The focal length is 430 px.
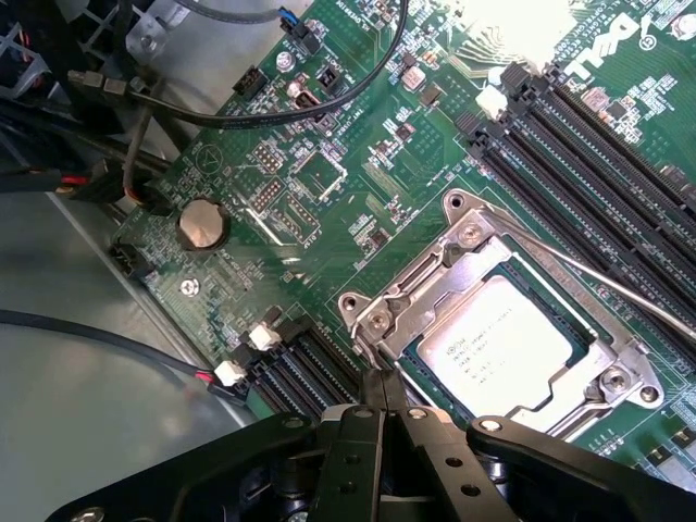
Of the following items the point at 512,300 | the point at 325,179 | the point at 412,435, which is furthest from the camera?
the point at 325,179

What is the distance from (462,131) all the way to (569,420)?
10.6cm

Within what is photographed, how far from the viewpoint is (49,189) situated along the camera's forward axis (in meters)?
0.144

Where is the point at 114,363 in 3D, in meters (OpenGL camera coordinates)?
(-0.080, -0.034, -0.147)

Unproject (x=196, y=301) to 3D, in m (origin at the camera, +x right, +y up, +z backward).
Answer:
(-0.064, -0.015, -0.183)

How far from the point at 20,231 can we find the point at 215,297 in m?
0.074

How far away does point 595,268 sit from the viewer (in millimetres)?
146

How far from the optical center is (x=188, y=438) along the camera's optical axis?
0.150 m

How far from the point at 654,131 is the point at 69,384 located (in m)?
0.205

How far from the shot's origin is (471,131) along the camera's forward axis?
13.9 cm

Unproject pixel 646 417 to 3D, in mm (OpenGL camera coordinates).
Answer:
(103, -52, -146)

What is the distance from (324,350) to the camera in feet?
0.552

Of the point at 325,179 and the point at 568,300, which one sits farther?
the point at 325,179

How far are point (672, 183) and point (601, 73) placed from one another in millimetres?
44

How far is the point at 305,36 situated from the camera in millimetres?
157

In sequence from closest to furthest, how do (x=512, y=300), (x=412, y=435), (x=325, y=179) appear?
(x=412, y=435), (x=512, y=300), (x=325, y=179)

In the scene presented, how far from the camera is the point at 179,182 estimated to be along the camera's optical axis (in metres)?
0.183

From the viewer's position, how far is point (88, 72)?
5.47 inches

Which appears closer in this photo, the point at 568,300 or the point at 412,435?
the point at 412,435

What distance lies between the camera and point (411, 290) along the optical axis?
0.513 feet

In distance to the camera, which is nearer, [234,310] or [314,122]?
[314,122]

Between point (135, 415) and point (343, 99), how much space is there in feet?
0.416

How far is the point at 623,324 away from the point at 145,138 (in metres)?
0.216
